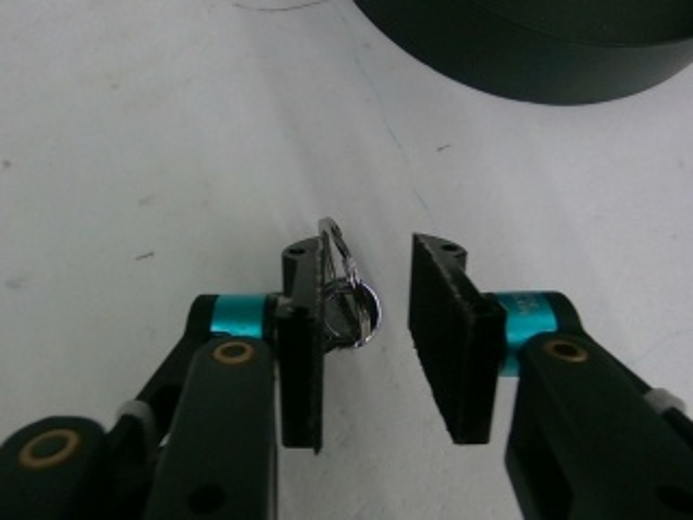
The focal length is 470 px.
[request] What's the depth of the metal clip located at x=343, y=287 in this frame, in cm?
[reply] ~11.2 centimeters.
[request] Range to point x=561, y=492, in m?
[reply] ~0.063 meters.
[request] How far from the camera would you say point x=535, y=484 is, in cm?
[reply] ~6.9 centimeters.
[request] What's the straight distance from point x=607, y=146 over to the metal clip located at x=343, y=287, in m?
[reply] ~0.098 meters.
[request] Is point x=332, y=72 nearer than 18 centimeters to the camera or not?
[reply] Yes.
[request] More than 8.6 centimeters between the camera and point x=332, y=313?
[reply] Yes.
